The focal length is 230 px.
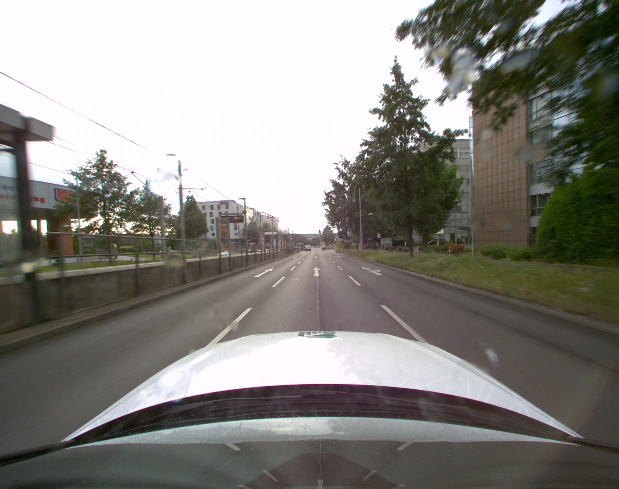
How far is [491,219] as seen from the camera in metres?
30.6

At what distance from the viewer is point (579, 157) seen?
5.08m

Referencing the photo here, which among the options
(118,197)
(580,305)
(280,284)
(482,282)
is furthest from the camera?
(118,197)

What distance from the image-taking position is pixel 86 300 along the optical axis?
529 cm

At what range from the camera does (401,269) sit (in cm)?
1334

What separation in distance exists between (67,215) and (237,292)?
32.4 metres

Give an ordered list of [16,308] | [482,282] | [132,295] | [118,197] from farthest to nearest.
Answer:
[118,197] > [482,282] > [132,295] > [16,308]

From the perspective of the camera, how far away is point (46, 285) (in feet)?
14.8

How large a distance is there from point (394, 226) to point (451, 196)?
17567mm

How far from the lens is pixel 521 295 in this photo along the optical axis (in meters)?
5.82

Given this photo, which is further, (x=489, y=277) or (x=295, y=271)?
(x=295, y=271)

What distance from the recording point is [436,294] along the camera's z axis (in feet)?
22.6

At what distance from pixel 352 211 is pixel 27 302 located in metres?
29.6

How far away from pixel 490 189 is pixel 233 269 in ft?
110

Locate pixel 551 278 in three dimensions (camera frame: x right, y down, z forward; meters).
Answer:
(6.45, 0.96, 6.30)

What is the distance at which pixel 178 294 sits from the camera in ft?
24.9

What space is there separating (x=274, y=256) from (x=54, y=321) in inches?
952

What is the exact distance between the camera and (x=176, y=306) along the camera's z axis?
608 centimetres

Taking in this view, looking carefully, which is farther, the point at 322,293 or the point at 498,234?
the point at 498,234

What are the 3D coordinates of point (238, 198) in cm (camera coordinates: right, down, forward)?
(-563, -330, 1740)

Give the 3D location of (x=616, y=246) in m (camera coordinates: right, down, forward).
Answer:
(12.49, 0.15, 9.56)

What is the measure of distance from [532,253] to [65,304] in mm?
20541
